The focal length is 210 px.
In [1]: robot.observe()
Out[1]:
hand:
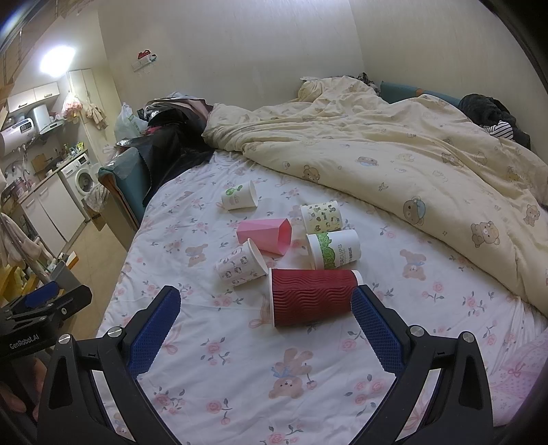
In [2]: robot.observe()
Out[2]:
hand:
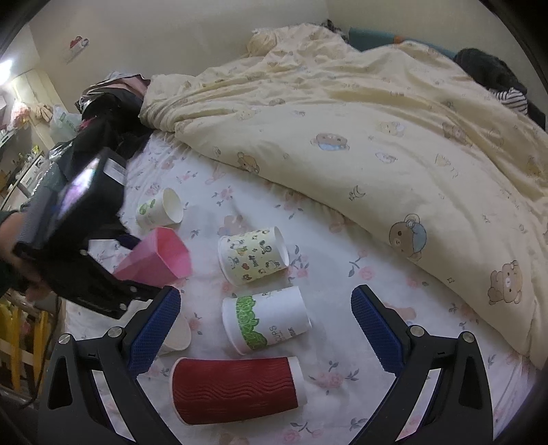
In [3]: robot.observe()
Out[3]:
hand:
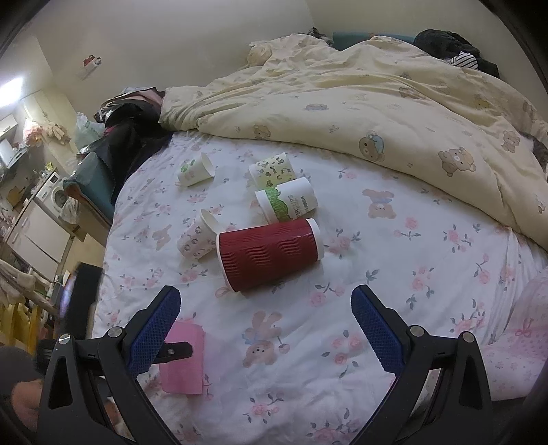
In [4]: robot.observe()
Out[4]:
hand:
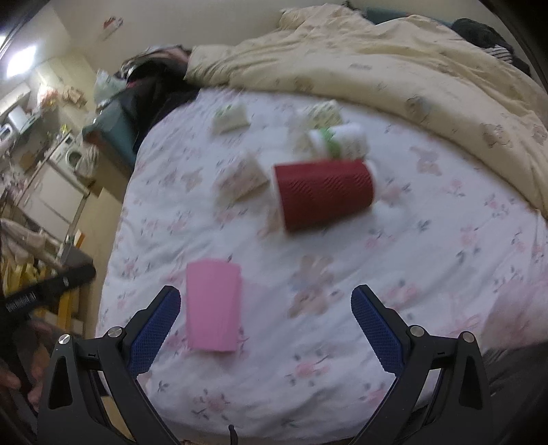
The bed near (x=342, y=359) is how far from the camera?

The depth of the bed near (x=342, y=359) is 6.6 in.

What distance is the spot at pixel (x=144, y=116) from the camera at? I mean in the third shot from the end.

The distance between the lens and the spot at pixel (x=144, y=116) is 28.5 in.

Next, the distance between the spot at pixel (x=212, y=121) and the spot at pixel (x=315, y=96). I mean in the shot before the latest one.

From the spot at pixel (x=212, y=121) to the spot at pixel (x=315, y=96) it is 13.7 in.

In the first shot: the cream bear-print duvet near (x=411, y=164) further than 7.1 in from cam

Yep

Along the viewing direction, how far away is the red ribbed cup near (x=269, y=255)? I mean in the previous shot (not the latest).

The depth of the red ribbed cup near (x=269, y=255) is 9.9 in.

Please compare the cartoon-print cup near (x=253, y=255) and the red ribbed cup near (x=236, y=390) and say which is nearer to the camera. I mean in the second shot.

Comparing how far the cartoon-print cup near (x=253, y=255) and the red ribbed cup near (x=236, y=390) are from the camera, the nearer is the red ribbed cup.

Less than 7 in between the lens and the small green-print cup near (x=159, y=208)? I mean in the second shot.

Nope

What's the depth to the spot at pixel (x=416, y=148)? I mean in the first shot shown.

The spot at pixel (x=416, y=148) appears at a camera distance of 18.0 in.

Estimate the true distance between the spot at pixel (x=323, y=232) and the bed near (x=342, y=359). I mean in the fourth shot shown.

The direct distance between the spot at pixel (x=323, y=232) and the bed near (x=342, y=359) works out to 6.0 in.

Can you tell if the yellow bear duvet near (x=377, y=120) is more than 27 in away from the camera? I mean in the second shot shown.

Nope

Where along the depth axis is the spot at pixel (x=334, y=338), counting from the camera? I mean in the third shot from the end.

Along the camera's viewing axis, the spot at pixel (x=334, y=338) is 8.1 in out.

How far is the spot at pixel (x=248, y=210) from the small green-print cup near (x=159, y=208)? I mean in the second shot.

distance from the spot at pixel (x=248, y=210) to the small green-print cup near (x=159, y=208) is roughly 6.2 in

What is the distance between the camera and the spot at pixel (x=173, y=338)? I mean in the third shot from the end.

Relative to the camera, the spot at pixel (x=173, y=338) sits at a depth of 8.5 in.

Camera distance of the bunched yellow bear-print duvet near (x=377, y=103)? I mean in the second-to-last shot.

The camera sees the bunched yellow bear-print duvet near (x=377, y=103) at a depth of 14.3 in.

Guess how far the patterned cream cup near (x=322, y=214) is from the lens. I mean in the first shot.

The scene depth at the patterned cream cup near (x=322, y=214) is 14.7 in.

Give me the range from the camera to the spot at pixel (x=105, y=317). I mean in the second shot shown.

The distance from the camera to the spot at pixel (x=105, y=317) comes out to 11.1 in.

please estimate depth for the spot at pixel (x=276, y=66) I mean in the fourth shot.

The camera is separated from the spot at pixel (x=276, y=66) by 18.4 in.

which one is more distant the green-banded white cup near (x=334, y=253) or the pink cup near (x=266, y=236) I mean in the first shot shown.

Looking at the green-banded white cup near (x=334, y=253) and the pink cup near (x=266, y=236), the one further back is the pink cup.

